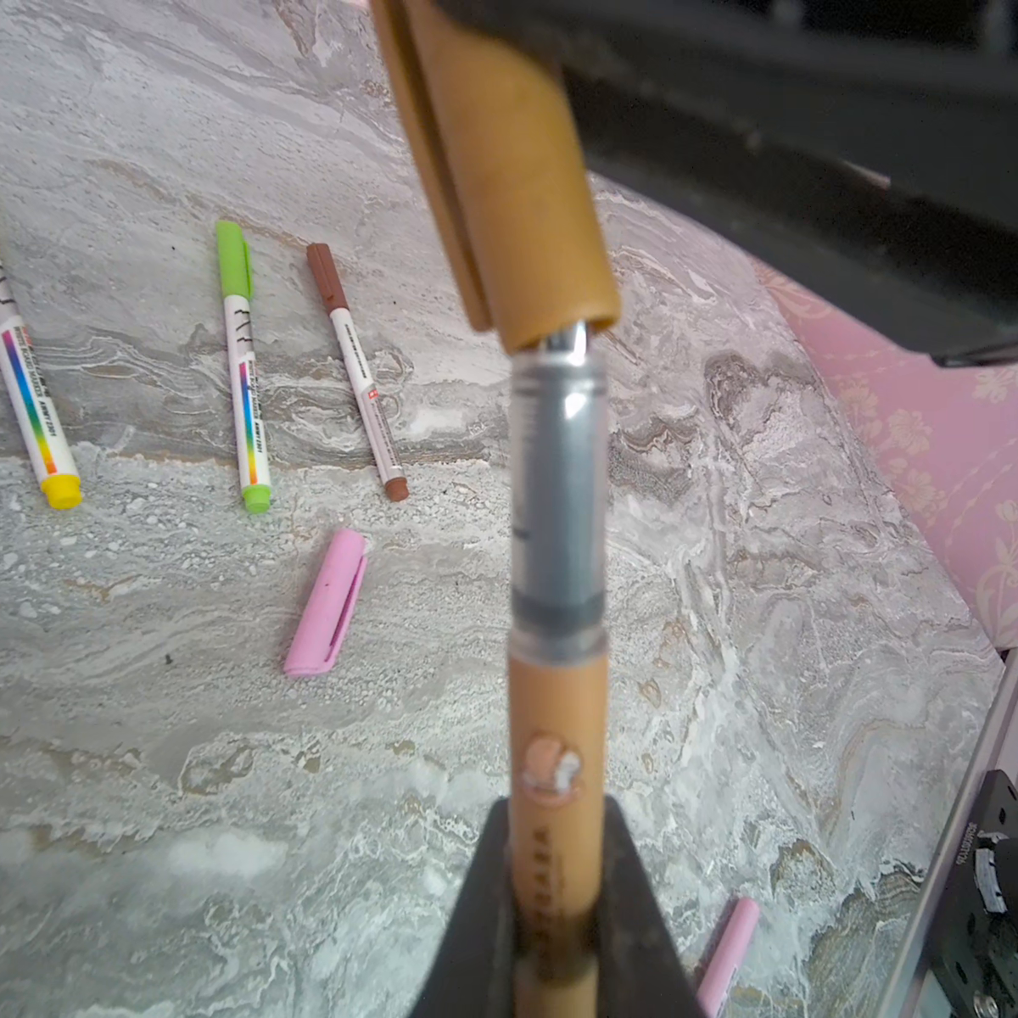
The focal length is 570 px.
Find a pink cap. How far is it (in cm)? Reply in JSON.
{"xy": [325, 620], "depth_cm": 22.0}
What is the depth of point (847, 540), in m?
0.51
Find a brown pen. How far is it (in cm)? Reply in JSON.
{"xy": [359, 372], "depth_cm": 28.1}
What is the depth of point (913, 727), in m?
0.44
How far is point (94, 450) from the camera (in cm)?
21.2
